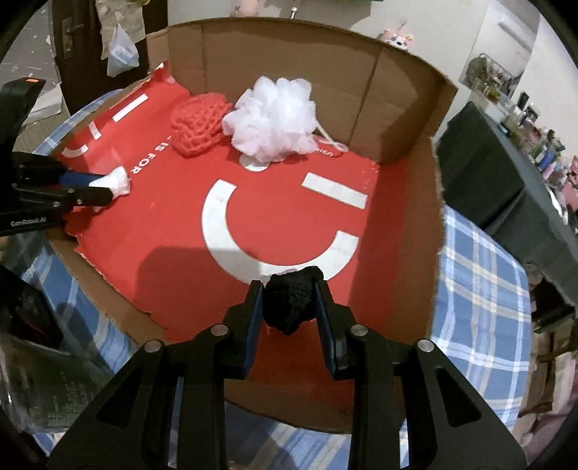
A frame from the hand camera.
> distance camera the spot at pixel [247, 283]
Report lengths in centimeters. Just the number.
15.5
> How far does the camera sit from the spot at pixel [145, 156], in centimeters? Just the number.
21.5
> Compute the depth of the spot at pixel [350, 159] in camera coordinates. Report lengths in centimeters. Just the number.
24.4
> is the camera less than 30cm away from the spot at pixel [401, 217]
yes
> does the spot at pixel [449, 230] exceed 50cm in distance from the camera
no
